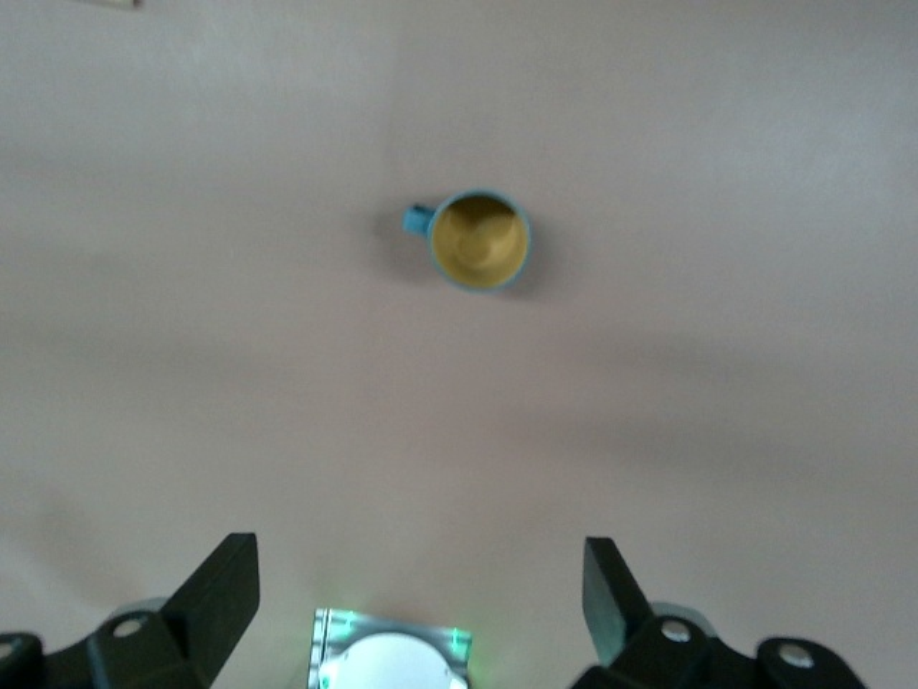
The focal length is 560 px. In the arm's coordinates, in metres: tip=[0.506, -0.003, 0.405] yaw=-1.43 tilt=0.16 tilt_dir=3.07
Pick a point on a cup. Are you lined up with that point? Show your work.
Cup: pixel (476, 233)
Going straight down, the gripper lands at: (461, 294)
Error right in the picture ~ 0.016 m
Error up in the picture ~ 0.060 m
Picture right, in the arm's axes = (cos(yaw), sin(yaw)) = (cos(-1.43), sin(-1.43)) = (0.140, -0.990)
Picture up, in the arm's axes = (-sin(yaw), cos(yaw)) = (0.990, 0.140)
Move = error right * picture right + error up * picture up = 0.016 * (0.140, -0.990) + 0.060 * (0.990, 0.140) = (0.062, -0.007) m
Target = tip + move = (0.506, -0.003) + (0.062, -0.007) = (0.568, -0.010) m
Length of the move = sqrt(0.062**2 + (-0.007)**2) = 0.062 m
Lined up (within 0.02 m)? 0.062 >= 0.02, so no
